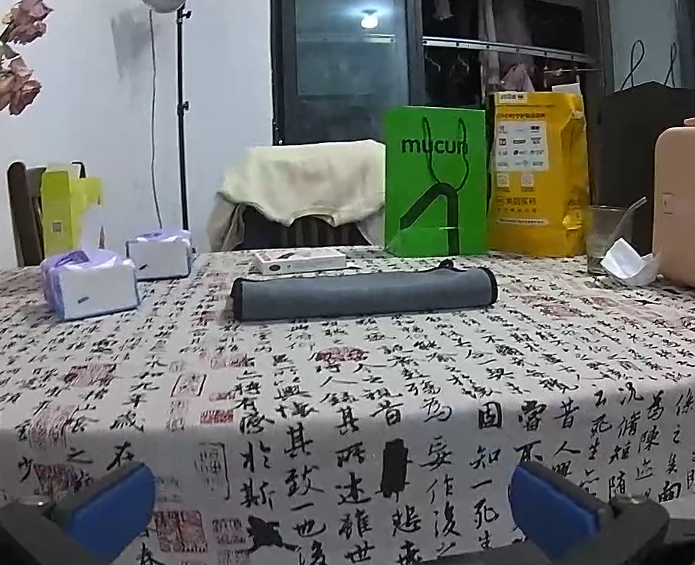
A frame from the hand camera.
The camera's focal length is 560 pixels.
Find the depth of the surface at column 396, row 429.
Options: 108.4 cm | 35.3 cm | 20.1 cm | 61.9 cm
35.3 cm
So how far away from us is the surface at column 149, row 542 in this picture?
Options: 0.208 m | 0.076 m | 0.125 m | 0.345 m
0.345 m
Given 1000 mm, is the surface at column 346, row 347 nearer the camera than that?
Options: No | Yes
Yes
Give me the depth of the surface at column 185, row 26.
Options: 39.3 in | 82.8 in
82.8 in
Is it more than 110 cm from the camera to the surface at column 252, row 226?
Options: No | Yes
Yes
